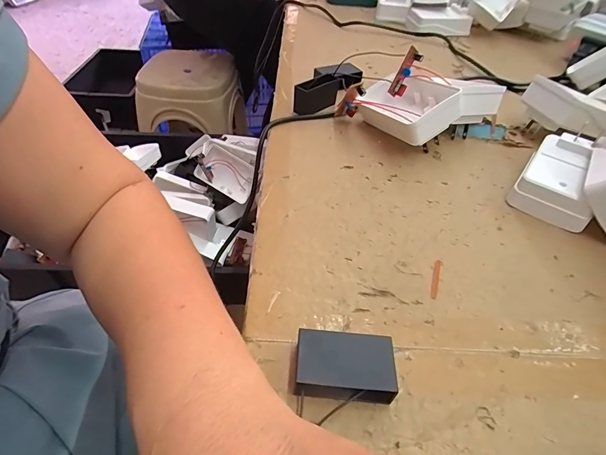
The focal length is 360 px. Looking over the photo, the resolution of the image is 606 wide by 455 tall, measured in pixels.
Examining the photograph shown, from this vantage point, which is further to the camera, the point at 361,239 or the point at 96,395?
the point at 96,395

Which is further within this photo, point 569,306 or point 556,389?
point 569,306

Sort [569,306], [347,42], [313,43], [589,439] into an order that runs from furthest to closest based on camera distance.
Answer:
[313,43] > [347,42] > [569,306] > [589,439]

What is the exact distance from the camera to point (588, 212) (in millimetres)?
266

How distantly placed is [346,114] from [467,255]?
191mm

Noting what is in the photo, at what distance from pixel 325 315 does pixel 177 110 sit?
1.03m

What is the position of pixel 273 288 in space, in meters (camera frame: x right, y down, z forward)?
(-0.019, 0.038, 0.227)

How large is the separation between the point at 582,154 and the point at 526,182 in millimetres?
60

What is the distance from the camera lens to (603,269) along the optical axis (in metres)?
0.26

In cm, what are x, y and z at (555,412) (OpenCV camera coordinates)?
(12.6, 9.2, 18.7)

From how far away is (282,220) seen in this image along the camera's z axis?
26.8 centimetres

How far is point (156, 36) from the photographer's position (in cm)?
155.1

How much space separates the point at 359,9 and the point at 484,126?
391mm

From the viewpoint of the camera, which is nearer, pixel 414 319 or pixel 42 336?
pixel 414 319

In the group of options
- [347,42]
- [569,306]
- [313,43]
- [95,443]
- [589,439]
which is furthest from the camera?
[313,43]

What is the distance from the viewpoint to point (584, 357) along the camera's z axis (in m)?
0.21

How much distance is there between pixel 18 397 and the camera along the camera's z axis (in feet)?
0.83

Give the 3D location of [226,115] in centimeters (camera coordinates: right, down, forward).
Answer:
(-24.0, -35.0, 112.8)

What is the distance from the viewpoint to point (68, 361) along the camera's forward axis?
0.951 ft

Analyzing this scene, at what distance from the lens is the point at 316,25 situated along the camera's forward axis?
0.63 metres

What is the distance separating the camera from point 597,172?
26.7 cm

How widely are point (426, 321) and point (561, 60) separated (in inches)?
20.51

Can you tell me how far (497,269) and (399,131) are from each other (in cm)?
14.2
